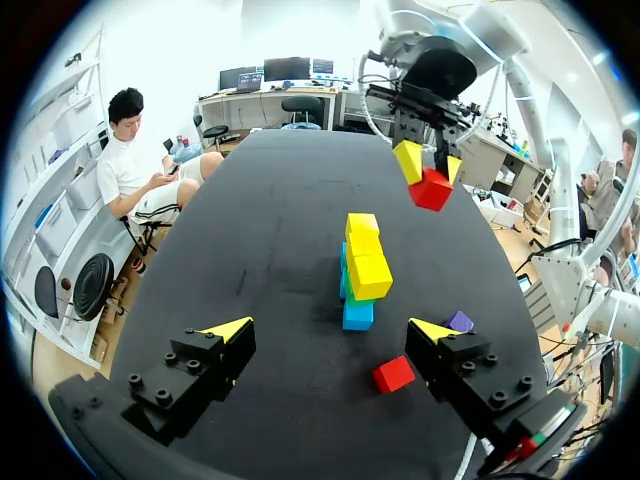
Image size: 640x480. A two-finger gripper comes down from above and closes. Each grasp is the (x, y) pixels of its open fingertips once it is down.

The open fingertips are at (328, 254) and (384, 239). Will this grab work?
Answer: Yes

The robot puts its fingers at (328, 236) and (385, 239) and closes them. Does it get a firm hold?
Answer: Yes

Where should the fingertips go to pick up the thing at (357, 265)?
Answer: [[334, 280], [383, 248]]

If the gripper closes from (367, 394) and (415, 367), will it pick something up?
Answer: Yes

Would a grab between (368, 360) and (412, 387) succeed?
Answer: Yes

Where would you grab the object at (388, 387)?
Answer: [[356, 369], [421, 379]]

